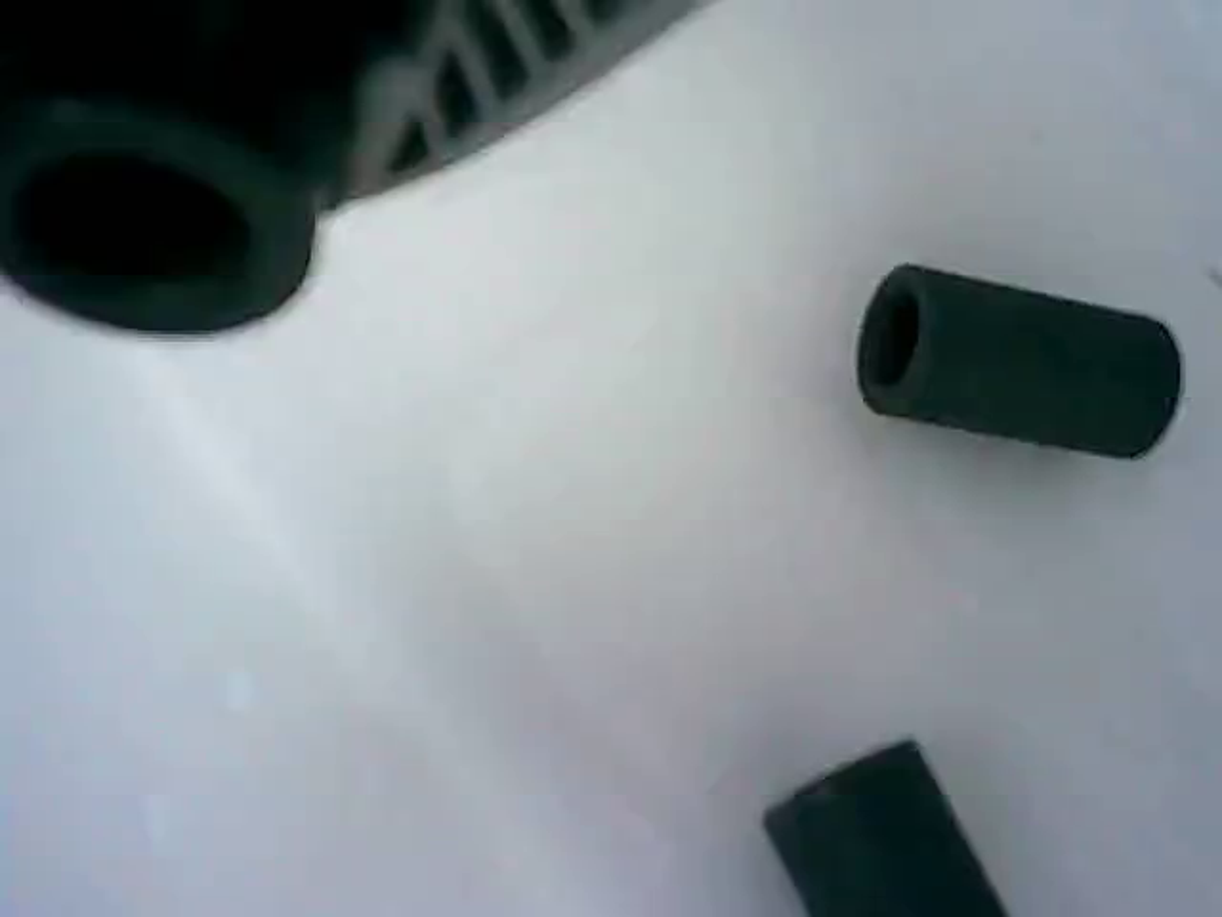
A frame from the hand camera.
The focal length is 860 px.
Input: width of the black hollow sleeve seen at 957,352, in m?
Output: It's about 0.018 metres across.
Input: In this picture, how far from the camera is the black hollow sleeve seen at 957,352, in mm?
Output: It's roughly 105 millimetres from the lens.
